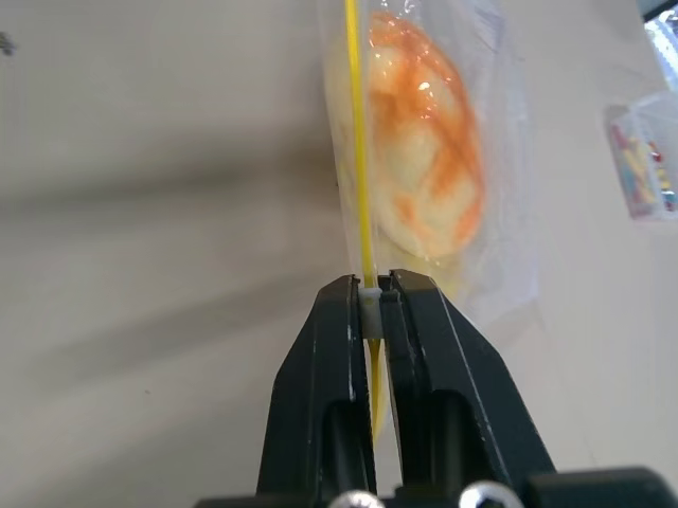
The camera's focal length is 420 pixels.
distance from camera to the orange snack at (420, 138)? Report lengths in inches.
5.6 inches.
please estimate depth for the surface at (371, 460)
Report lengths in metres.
0.066 metres, roughly.
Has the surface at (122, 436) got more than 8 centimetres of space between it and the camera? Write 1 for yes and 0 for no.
1
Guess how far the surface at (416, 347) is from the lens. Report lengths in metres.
Roughly 0.069 metres from the viewpoint.
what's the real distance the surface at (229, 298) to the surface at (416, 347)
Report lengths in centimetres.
7.5 centimetres or so.
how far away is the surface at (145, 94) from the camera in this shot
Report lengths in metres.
Close to 0.126 metres.
